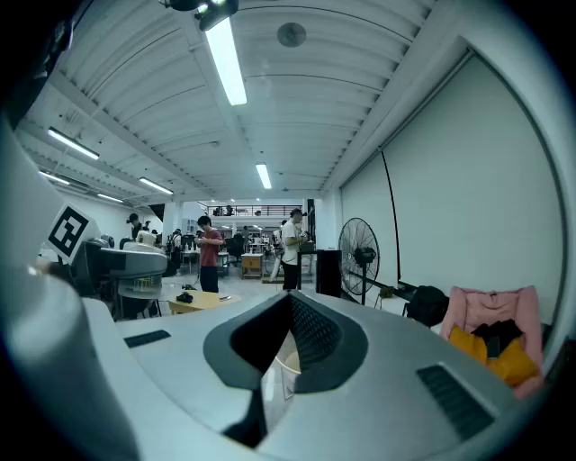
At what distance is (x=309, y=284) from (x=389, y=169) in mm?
2163

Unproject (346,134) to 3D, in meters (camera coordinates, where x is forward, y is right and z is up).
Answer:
(2.020, 0.964, 1.560)

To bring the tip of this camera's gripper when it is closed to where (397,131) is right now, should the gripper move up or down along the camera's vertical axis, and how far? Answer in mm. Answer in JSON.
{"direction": "up", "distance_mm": 1287}

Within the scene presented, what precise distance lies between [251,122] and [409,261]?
9.766ft

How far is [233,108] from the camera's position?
1.410 m

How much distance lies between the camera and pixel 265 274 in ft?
14.239

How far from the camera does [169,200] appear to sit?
4.439 meters

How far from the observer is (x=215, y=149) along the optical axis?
2347mm

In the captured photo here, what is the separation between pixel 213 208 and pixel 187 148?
358.8 cm

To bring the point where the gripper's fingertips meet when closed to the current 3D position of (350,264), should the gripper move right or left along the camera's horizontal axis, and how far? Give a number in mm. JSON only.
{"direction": "right", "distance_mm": 673}

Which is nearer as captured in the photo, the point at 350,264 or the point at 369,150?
the point at 350,264

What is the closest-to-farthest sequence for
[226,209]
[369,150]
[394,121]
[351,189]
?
1. [394,121]
2. [369,150]
3. [351,189]
4. [226,209]

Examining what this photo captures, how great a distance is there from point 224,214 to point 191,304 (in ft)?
15.369

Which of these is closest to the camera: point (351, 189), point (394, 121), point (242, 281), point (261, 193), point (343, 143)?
point (394, 121)

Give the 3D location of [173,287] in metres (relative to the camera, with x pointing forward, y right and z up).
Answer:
(2.627, -2.984, -1.617)

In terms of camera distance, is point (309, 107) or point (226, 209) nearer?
point (309, 107)

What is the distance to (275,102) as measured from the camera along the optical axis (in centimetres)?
144.3

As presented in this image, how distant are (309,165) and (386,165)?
179.8 cm

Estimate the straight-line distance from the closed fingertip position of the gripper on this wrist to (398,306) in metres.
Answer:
2.092

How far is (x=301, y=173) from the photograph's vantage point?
351.8 centimetres

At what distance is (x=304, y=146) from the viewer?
2415 millimetres

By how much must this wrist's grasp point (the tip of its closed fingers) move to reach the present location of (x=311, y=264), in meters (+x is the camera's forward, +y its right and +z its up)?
(1.996, 0.345, -0.588)

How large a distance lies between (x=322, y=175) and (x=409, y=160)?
2466 mm

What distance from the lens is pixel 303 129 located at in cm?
196.6

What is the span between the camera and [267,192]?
469.3cm

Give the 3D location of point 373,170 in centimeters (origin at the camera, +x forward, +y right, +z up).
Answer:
(208.4, 144.6, 94.0)
